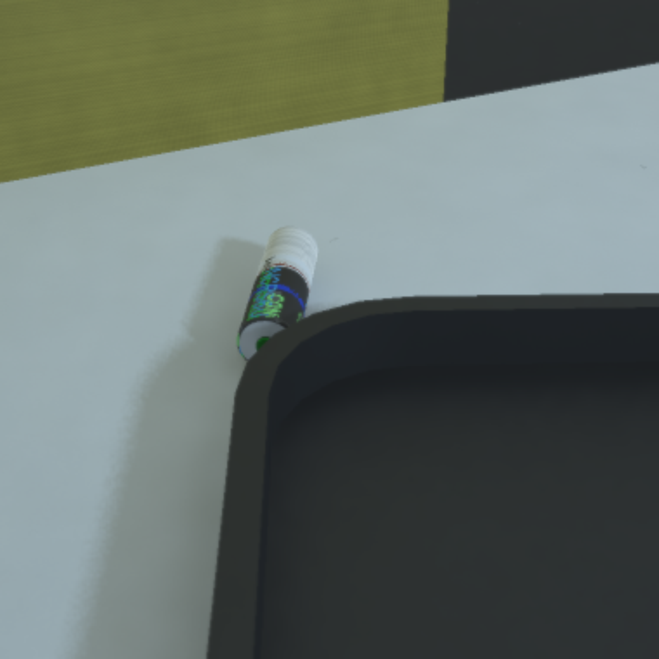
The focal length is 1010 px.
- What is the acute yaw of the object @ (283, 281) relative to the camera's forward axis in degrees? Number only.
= 5
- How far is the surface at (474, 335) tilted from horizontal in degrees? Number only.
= 90
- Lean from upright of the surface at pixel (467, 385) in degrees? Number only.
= 90
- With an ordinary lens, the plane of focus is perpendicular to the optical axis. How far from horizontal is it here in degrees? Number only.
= 59
